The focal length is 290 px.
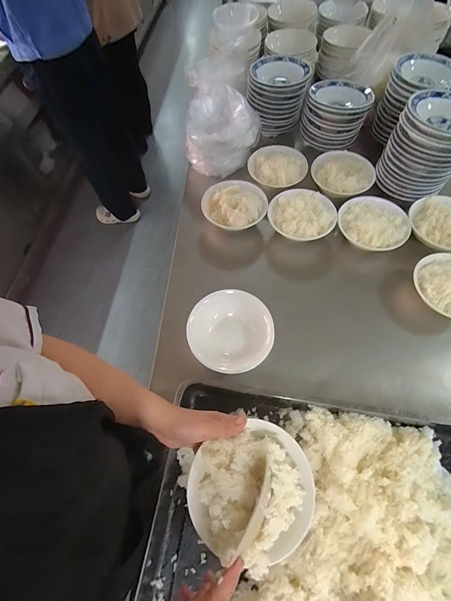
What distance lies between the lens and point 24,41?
3.590ft

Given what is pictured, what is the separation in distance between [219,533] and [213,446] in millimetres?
99

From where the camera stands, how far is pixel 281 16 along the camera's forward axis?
48.99 inches

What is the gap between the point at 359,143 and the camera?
3.521 ft

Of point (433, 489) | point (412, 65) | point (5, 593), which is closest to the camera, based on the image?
point (5, 593)

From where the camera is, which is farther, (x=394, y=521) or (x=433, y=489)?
(x=433, y=489)

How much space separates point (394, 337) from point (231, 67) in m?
0.963

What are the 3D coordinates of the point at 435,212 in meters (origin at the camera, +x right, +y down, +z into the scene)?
(0.532, -0.222, 0.744)

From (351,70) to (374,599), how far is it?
1321mm

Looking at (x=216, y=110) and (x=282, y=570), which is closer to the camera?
(x=282, y=570)

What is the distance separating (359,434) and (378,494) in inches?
3.49

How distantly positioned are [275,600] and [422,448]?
33.6cm

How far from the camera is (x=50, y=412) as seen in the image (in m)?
0.262

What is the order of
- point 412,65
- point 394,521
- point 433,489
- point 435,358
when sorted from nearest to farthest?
1. point 394,521
2. point 433,489
3. point 435,358
4. point 412,65

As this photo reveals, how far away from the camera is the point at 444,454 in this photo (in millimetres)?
550

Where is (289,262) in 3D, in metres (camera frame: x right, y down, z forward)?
(0.167, -0.098, 0.769)

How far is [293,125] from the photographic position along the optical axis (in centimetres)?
97.6

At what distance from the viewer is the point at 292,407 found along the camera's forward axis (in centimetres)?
56.7

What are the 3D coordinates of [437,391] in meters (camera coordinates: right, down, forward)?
(0.445, 0.191, 0.619)

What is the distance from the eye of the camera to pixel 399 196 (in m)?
0.825

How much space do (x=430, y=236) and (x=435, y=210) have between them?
7.5 centimetres

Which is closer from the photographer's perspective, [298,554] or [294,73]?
[298,554]

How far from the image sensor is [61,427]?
263 mm
